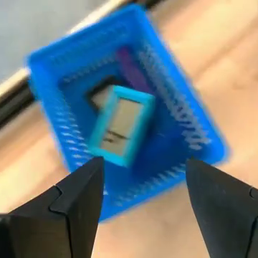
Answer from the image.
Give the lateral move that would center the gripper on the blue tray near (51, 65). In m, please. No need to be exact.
0.08 metres left
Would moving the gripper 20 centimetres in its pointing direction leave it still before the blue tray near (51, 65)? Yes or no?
No
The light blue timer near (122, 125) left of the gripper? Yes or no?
Yes
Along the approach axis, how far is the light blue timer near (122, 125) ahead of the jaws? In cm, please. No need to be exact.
8 centimetres
